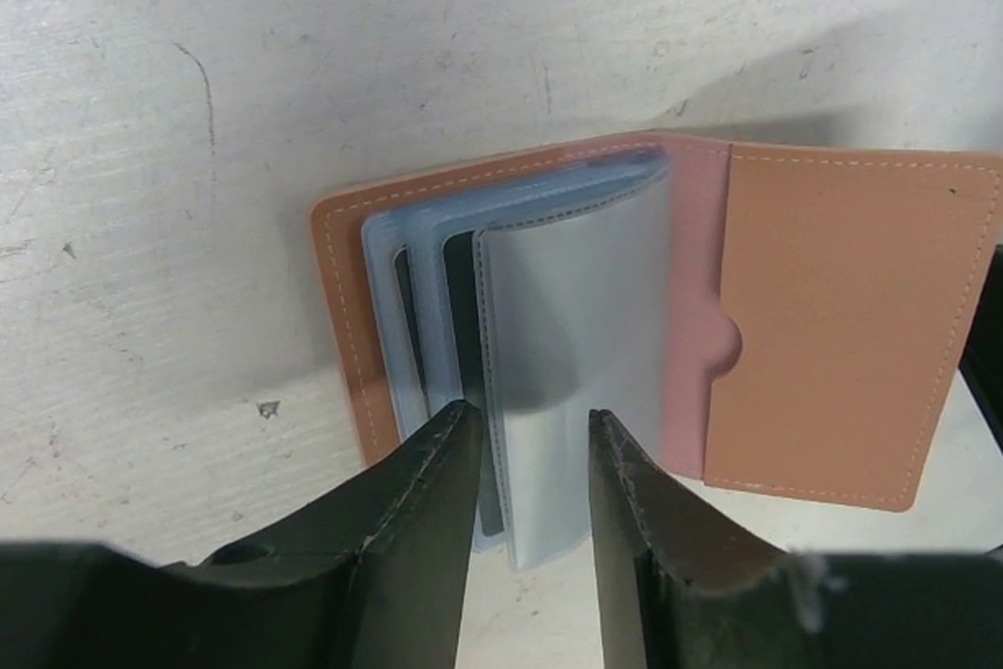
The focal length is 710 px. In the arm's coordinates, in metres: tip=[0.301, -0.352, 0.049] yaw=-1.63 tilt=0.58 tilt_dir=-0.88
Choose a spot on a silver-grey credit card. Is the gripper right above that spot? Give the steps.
Silver-grey credit card: pixel (586, 331)
Going straight down, the gripper lands at: (510, 392)
Gap right in the image ≈ 0.018 m
Gap up in the image ≈ 0.011 m
Image right, in the arm's axes = (cos(yaw), sin(yaw)) = (cos(-1.63), sin(-1.63)) = (-0.059, -0.998)
Image up, in the arm's axes = (-sin(yaw), cos(yaw)) = (0.998, -0.059)
Move = gap right × image right + gap up × image up = 0.018 × (-0.059, -0.998) + 0.011 × (0.998, -0.059) = (0.010, -0.019) m
New position = tip + move = (0.301, -0.352) + (0.010, -0.019) = (0.311, -0.371) m
Length of the move = √(0.010² + (-0.019)²) = 0.021 m
Lined up (within 0.02 m)? 0.021 ≥ 0.02, so no
